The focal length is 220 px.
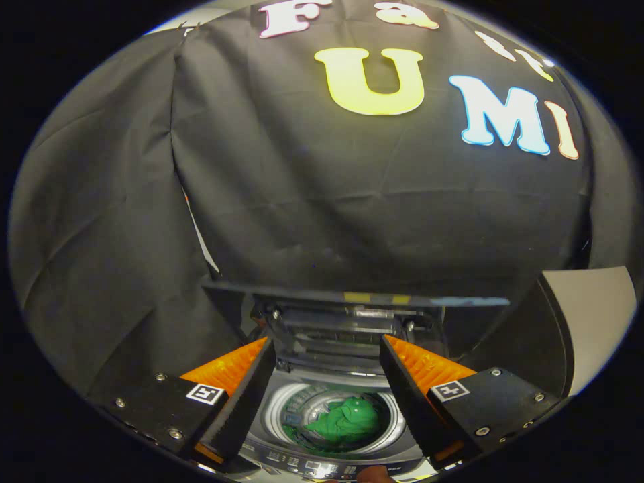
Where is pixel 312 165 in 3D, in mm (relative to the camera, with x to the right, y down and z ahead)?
(-28, -254, 605)

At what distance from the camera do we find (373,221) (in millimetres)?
677

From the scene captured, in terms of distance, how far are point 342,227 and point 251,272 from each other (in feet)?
1.224

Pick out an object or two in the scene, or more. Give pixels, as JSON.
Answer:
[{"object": "steel drum", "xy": [291, 402]}, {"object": "crumpled green garment", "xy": [346, 419]}, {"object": "washing machine", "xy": [331, 456]}]

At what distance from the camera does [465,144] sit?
1.653ft

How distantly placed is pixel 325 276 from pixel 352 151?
1.615 ft

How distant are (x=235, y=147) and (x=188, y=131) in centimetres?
17.7

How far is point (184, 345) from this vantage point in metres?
0.581

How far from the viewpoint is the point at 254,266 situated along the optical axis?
0.749 m

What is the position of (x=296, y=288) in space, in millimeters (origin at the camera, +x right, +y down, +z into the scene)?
(-98, 203, 805)

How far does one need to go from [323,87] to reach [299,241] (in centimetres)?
56.6

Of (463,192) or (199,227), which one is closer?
(463,192)

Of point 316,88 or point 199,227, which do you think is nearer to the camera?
point 316,88

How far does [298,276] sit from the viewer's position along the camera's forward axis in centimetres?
78.2

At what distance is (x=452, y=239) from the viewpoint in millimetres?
657

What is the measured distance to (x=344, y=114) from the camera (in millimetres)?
525

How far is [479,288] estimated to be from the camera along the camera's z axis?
0.716 m

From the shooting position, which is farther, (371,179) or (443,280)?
(443,280)
